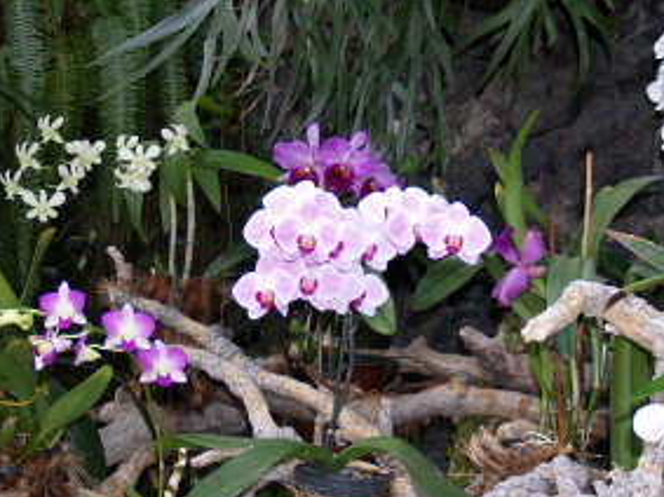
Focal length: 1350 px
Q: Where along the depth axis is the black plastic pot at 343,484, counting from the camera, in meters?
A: 1.76 meters.
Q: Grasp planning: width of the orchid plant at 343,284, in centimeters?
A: 44 centimeters.
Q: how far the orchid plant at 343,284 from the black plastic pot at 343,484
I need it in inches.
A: 10 inches.
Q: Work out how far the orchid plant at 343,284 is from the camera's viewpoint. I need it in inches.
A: 70 inches.
